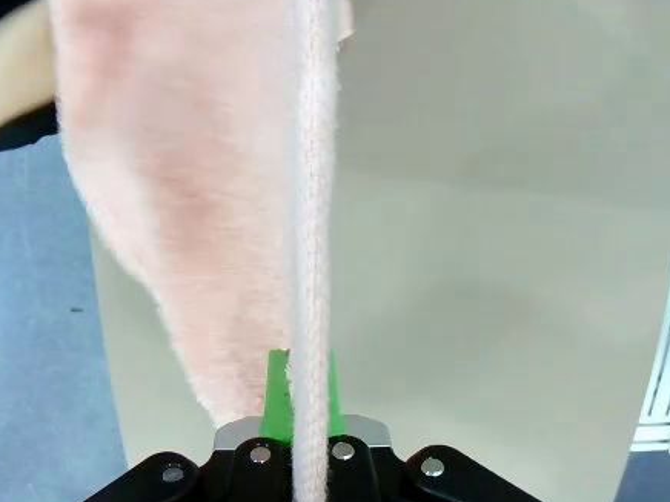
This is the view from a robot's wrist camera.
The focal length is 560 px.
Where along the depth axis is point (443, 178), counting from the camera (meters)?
0.491 meters, roughly.

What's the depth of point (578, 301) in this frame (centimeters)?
Roughly 50.3 centimeters from the viewpoint.

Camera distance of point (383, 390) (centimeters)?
Approximately 56.1 centimeters.

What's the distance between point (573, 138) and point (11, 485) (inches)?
About 97.9 inches.

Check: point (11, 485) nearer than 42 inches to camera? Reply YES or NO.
NO

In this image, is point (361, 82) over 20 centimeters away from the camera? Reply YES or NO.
YES

